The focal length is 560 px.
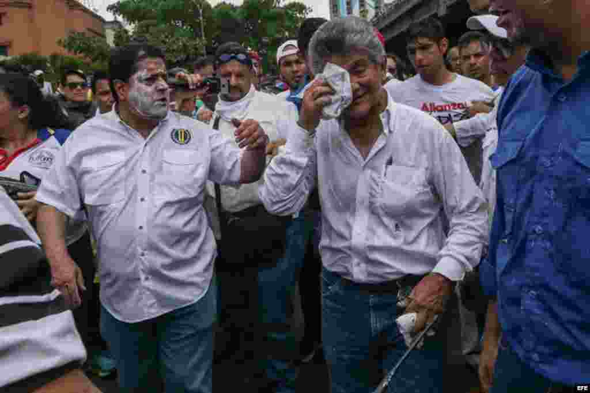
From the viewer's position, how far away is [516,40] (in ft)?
5.61

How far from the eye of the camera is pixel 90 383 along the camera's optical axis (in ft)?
3.99

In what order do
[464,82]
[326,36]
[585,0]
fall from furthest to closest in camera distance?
1. [464,82]
2. [326,36]
3. [585,0]

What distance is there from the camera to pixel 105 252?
114 inches

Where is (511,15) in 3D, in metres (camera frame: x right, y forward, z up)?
(0.63, 1.64, 0.53)

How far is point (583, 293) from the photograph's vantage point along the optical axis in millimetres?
1548

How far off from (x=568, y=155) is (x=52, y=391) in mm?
1381

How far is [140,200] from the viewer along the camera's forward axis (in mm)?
2836

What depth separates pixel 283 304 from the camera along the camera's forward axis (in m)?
3.74

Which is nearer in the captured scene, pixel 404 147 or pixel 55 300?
pixel 55 300

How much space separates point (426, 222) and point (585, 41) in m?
1.04

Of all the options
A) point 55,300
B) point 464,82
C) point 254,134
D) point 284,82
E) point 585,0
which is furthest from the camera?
point 284,82

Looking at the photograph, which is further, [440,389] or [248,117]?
[248,117]

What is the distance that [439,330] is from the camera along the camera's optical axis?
2395mm

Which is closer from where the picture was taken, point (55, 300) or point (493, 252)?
point (55, 300)

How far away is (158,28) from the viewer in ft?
129

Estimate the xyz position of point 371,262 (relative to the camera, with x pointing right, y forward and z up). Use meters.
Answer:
(0.32, 2.36, -0.28)

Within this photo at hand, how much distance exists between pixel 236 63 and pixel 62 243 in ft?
5.93

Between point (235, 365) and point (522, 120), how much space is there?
11.3ft

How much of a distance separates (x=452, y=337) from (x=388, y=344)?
0.79 meters

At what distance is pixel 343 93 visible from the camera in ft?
7.41

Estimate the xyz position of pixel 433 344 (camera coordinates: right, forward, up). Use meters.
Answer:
(0.58, 2.36, -0.62)

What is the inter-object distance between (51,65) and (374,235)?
29916 millimetres
